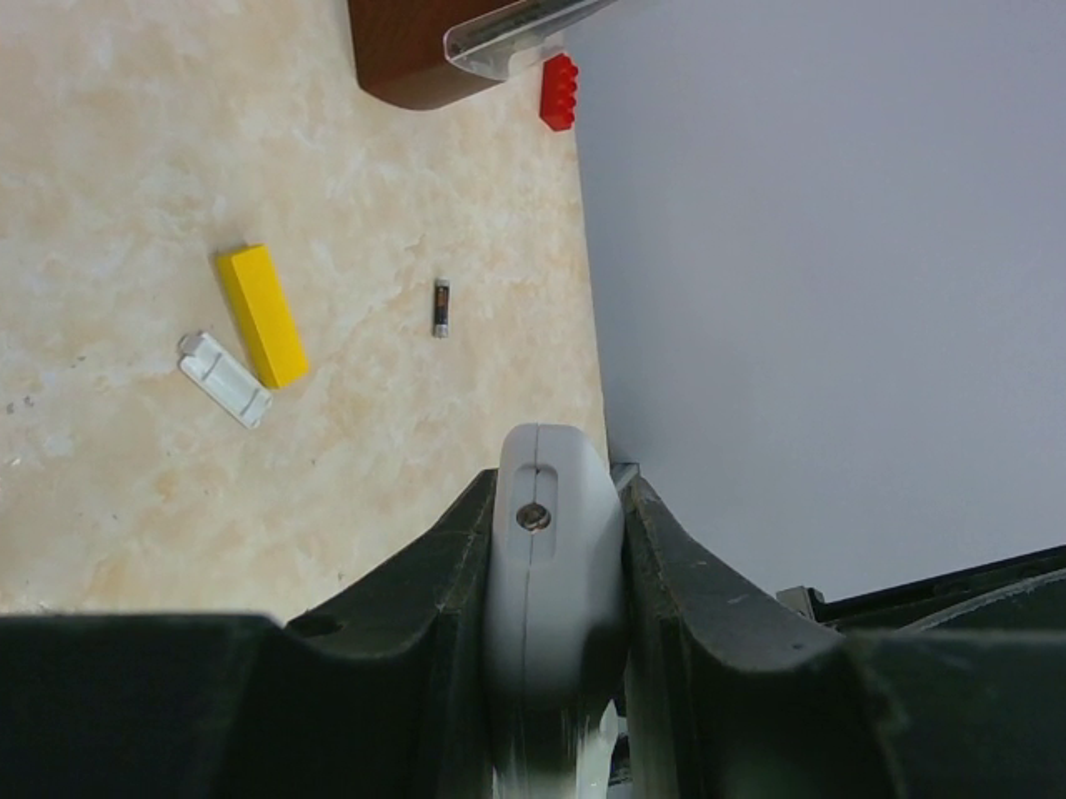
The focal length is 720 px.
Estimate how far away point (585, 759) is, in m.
0.105
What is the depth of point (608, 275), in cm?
83.9
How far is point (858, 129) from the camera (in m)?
0.680
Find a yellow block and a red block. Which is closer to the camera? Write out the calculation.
Yellow block: pixel (245, 265), depth ≈ 37.6 cm
Red block: pixel (560, 70), depth ≈ 67.9 cm
Compare the depths: 37.6 < 67.9
Answer: yellow block
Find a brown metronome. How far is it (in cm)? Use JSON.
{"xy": [442, 49], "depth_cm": 43.9}
